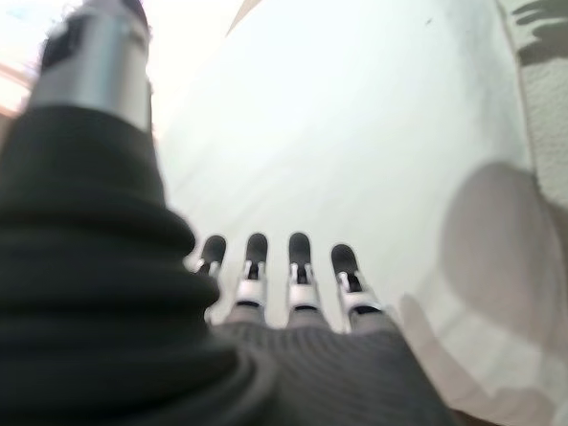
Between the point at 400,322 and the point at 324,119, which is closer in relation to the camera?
the point at 400,322

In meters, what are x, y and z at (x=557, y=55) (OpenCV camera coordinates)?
(0.309, -0.181, 0.361)

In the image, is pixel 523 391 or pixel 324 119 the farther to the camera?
pixel 324 119

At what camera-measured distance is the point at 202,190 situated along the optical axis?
0.634 metres

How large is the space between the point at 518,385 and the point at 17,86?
8.415ft

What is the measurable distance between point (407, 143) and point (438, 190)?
0.067 m

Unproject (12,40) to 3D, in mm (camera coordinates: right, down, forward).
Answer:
(-1587, -1010, 1610)

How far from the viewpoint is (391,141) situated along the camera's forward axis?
1.215ft

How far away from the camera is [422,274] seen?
320 mm

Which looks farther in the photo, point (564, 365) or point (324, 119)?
point (324, 119)

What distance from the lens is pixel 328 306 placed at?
36.1 centimetres

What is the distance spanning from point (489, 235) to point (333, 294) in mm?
164

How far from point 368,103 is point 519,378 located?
1.074 feet

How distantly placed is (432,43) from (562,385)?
14.77 inches

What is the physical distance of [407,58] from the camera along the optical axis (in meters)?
0.392

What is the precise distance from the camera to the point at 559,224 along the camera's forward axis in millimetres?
343

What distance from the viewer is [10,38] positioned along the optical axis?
1.597 m

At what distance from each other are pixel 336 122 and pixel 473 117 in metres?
0.159

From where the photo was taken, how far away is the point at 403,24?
0.414 m

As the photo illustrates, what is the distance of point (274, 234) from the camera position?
43.5 cm

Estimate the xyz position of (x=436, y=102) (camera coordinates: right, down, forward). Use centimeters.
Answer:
(17.3, -12.8, 35.7)
